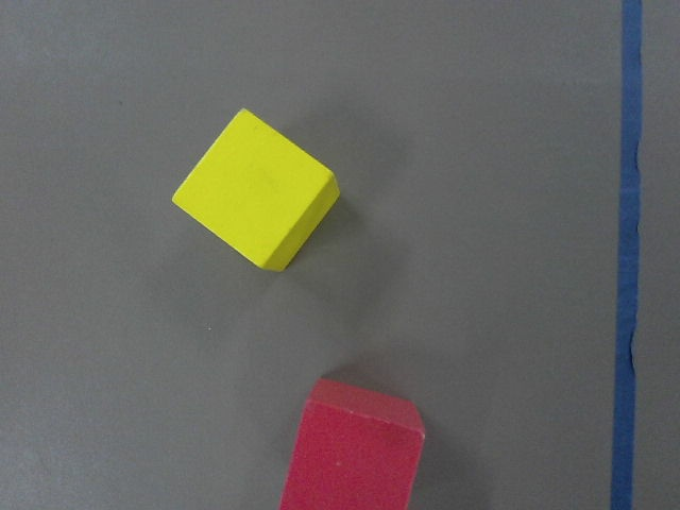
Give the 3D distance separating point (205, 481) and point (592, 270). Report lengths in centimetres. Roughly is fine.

Roughly 22 centimetres.

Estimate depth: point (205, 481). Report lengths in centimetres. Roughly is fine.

Roughly 25 centimetres.

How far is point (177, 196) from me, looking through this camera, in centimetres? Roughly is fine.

Roughly 21 centimetres.

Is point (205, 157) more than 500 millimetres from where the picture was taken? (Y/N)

N.

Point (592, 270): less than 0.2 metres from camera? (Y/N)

N.

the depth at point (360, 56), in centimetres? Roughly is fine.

Roughly 26 centimetres.

